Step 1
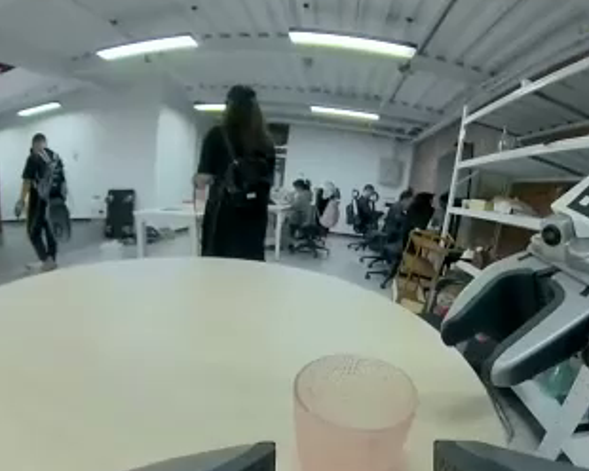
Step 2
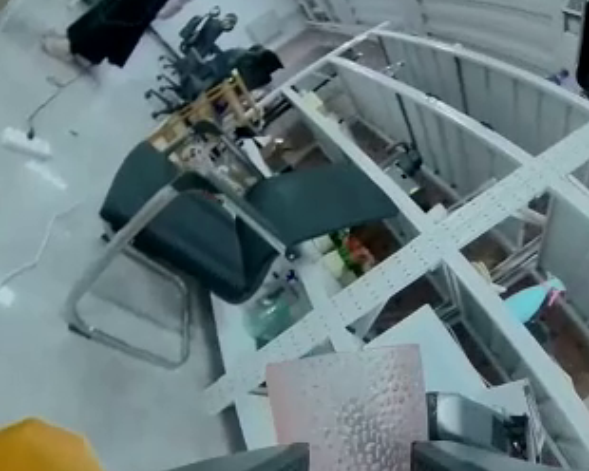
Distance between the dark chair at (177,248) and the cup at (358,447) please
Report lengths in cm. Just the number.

73.6

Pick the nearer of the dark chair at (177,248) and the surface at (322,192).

dark chair at (177,248)

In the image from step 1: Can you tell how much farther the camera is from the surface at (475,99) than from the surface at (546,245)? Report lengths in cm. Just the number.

325.2

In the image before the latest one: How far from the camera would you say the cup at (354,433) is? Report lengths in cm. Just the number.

12.0

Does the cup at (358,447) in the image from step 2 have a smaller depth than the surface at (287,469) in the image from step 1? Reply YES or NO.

YES

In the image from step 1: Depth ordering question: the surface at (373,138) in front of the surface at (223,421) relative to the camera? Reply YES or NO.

NO

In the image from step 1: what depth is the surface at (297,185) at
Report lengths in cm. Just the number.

496.5

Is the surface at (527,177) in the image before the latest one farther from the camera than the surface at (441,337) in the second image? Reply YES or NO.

YES

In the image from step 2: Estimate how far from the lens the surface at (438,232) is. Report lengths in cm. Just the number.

82.4

